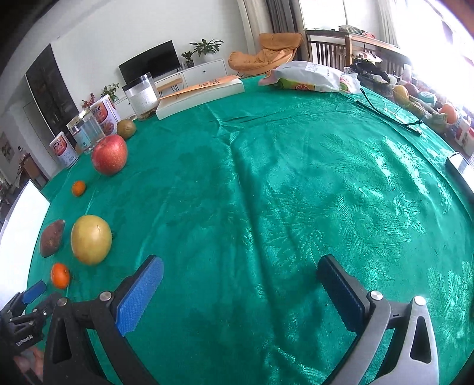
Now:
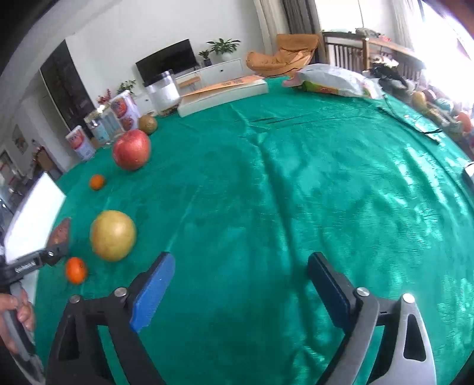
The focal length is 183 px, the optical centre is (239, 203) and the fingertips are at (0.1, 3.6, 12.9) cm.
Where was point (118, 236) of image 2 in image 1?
[96, 241]
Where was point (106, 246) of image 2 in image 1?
[85, 251]
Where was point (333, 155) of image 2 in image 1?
[305, 150]
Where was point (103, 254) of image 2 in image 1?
[82, 258]
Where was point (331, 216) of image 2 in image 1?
[300, 212]
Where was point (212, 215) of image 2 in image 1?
[184, 216]
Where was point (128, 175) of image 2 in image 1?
[107, 180]
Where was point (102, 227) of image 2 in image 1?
[81, 232]
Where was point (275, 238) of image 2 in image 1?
[242, 237]
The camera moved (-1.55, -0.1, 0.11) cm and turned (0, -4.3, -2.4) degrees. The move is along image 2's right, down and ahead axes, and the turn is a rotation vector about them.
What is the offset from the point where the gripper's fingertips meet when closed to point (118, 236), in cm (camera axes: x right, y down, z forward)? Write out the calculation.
Match in image 1: (96, 241)
Lens distortion: too large to triangulate
Estimated depth ≈ 14.7 cm
Right of the camera ≈ -11.7 cm
Down from the camera ≈ 3.2 cm
Offset = (right, down, depth) - fingertips = (-11.7, 3.2, 14.7) - (0.1, 3.6, 12.9) = (-11.8, -0.4, 1.8) cm
Between the fingers? no
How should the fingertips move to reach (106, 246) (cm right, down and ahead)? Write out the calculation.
Match in image 1: (85, 251)
Lens distortion: too large to triangulate
Estimated depth ≈ 13.8 cm
Right of the camera ≈ -12.8 cm
Down from the camera ≈ 4.2 cm
Offset = (right, down, depth) - fingertips = (-12.8, 4.2, 13.8) - (0.1, 3.6, 12.9) = (-12.9, 0.6, 0.9) cm
Between the fingers? no
